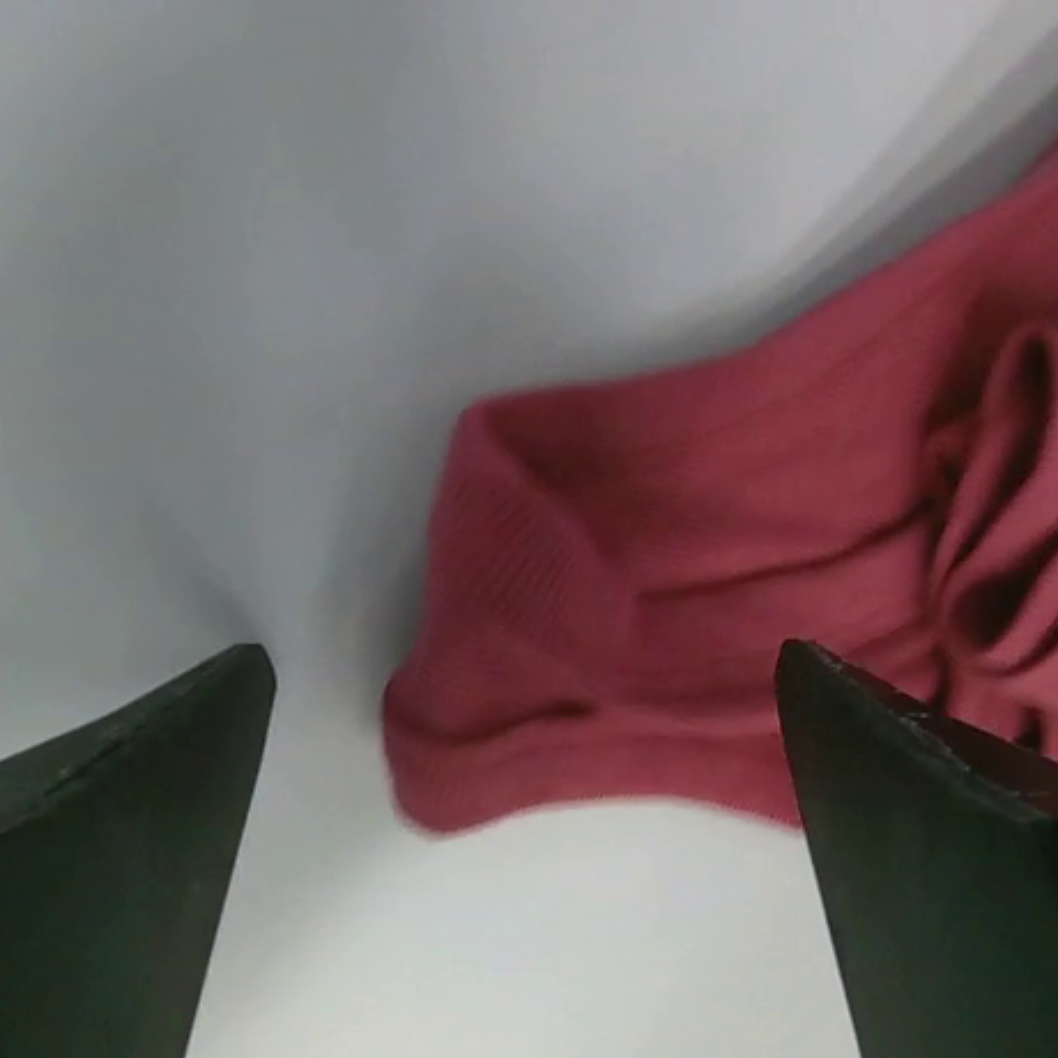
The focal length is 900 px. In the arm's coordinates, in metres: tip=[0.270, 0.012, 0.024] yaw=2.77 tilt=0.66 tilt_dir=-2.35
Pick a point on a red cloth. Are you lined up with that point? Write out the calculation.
Red cloth: pixel (974, 481)
Going straight down, the gripper lands at: (512, 657)
Error right in the picture ≈ 0.089 m
Error up in the picture ≈ 0.025 m
Picture right, in the arm's axes = (cos(yaw), sin(yaw)) = (cos(2.77), sin(2.77)) = (-0.932, 0.363)
Picture up, in the arm's axes = (-sin(yaw), cos(yaw)) = (-0.363, -0.932)
Move = error right · picture right + error up · picture up = 0.089 · (-0.932, 0.363) + 0.025 · (-0.363, -0.932) = (-0.092, 0.009) m
Target = tip + move = (0.270, 0.012) + (-0.092, 0.009) = (0.178, 0.021) m
Distance to move = √((-0.092)² + 0.009²) = 0.092 m
Lined up (within 0.02 m)? 0.092 ≥ 0.02, so no
